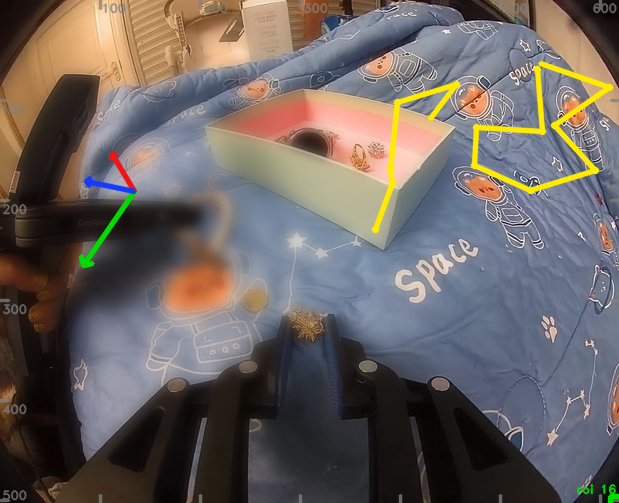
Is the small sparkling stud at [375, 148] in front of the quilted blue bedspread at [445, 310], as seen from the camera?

no

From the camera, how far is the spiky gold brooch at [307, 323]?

4.7 inches

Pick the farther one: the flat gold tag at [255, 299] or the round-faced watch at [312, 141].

the round-faced watch

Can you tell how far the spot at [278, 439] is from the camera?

3.3 inches

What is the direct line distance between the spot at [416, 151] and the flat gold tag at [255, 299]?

8.7 inches

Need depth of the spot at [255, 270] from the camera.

5.7 inches

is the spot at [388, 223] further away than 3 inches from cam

yes

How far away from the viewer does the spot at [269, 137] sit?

10.2 inches

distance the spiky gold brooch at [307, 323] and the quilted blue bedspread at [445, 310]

3.1 inches

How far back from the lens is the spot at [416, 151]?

8.6 inches

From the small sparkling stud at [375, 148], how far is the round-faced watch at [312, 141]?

2.7 inches

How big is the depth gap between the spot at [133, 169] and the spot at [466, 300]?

4.2 inches

